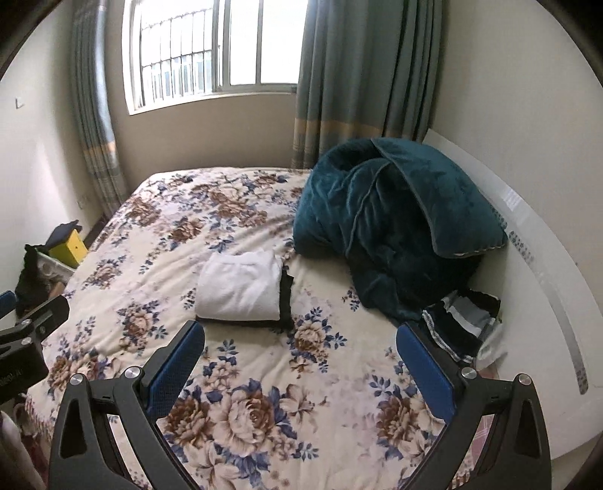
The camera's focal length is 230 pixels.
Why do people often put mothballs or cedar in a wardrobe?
To keep moths off clothes

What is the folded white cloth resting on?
The flower-patterned bed

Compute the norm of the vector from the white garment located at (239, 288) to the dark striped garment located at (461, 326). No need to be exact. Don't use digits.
Eight hundred sixty millimetres.

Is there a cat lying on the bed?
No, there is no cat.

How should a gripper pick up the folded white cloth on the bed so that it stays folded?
Grip all of its layers together and lift it slowly while keeping it level.

